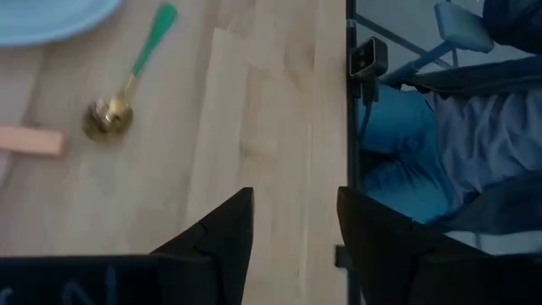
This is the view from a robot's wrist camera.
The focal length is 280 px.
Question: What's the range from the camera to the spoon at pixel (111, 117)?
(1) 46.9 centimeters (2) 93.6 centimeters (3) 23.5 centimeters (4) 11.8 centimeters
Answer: 3

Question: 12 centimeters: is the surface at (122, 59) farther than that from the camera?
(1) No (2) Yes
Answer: 2

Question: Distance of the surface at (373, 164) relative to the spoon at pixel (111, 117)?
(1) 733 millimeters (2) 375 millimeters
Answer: 1

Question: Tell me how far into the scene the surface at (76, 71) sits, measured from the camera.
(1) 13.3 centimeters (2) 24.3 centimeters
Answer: 2

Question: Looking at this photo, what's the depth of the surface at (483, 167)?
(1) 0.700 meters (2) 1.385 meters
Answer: 1

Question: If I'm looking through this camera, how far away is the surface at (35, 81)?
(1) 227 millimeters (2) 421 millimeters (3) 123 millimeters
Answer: 1

